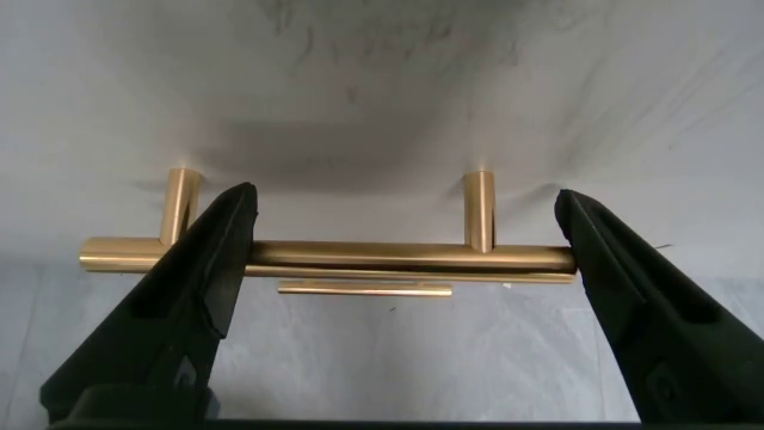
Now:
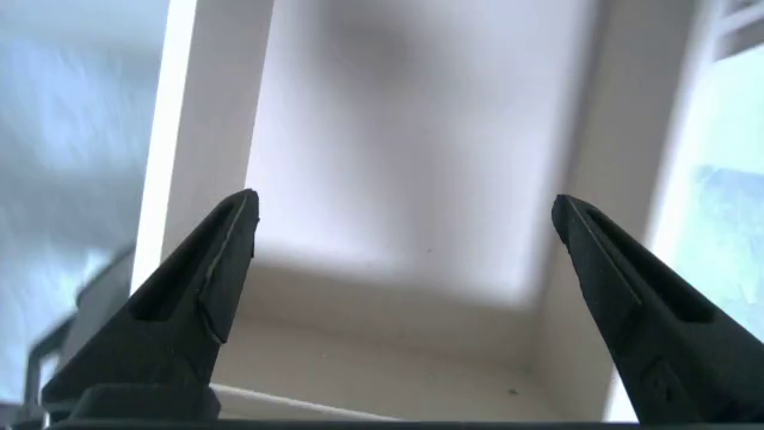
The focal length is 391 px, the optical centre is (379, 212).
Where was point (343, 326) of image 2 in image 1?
out of view
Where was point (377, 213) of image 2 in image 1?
out of view
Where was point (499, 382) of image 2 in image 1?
out of view
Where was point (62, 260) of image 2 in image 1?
out of view
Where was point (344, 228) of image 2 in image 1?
out of view
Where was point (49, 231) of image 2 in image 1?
out of view
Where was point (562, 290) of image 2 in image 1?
out of view
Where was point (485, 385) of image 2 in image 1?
out of view
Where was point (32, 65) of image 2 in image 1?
out of view
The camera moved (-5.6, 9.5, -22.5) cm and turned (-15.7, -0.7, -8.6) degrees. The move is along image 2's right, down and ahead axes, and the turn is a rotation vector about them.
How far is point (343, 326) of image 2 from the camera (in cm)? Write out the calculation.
Same point in image 1: out of view, so can't triangulate
Depth by eye: about 40.9 cm
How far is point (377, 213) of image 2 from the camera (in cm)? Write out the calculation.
Same point in image 1: out of view, so can't triangulate
Depth by eye: about 40.0 cm
